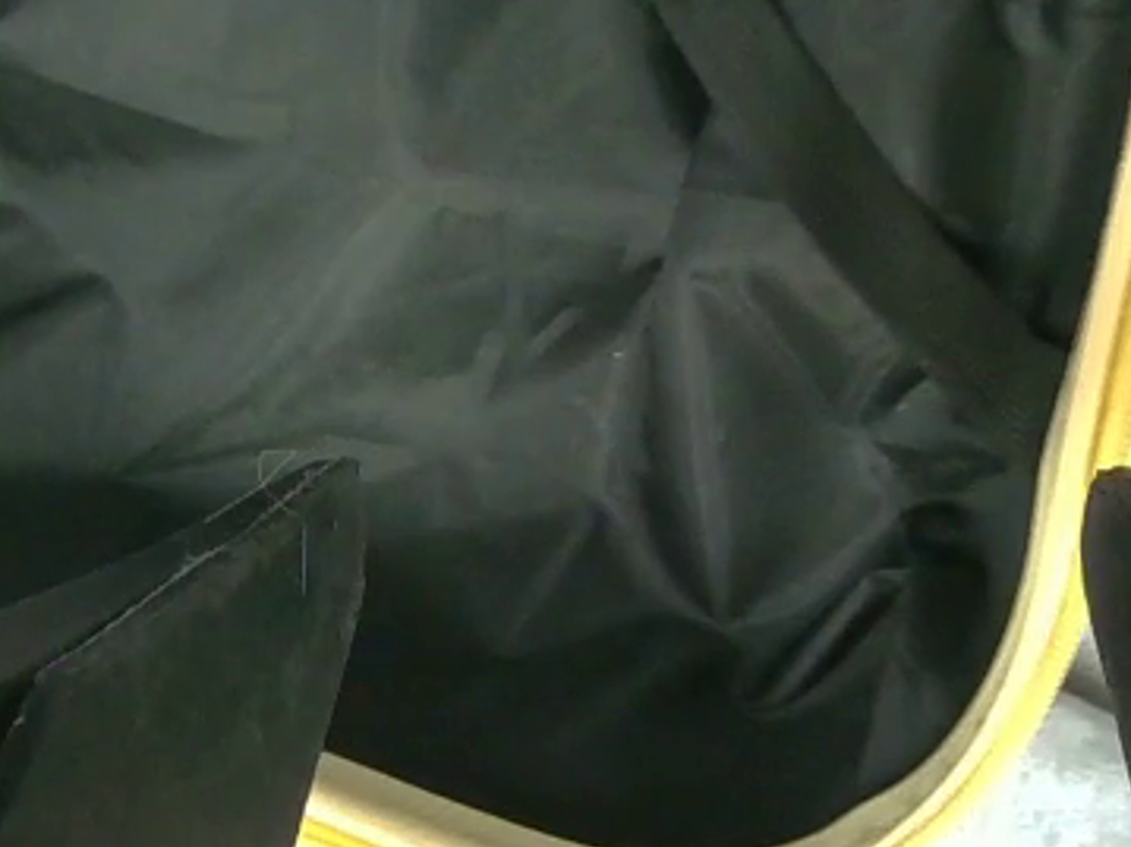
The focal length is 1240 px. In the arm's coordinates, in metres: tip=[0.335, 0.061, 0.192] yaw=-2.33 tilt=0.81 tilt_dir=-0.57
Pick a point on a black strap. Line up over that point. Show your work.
Black strap: at (852, 177)
Where the gripper would land: (853, 372)
Offset right in the image ~ 0.000 m
Offset up in the image ~ 0.045 m
Image right, in the arm's axes = (cos(yaw), sin(yaw)) = (cos(-2.33), sin(-2.33)) = (-0.688, -0.725)
Image up, in the arm's axes = (-sin(yaw), cos(yaw)) = (0.725, -0.688)
Move = offset right * image right + offset up * image up = 0.000 * (-0.688, -0.725) + 0.045 * (0.725, -0.688) = (0.033, -0.031) m
New position = tip + move = (0.335, 0.061) + (0.033, -0.031) = (0.368, 0.030) m
Length of the move = sqrt(0.033**2 + (-0.031)**2) = 0.045 m
Lined up to begin with (within 0.02 m)? 0.045 >= 0.02, so no
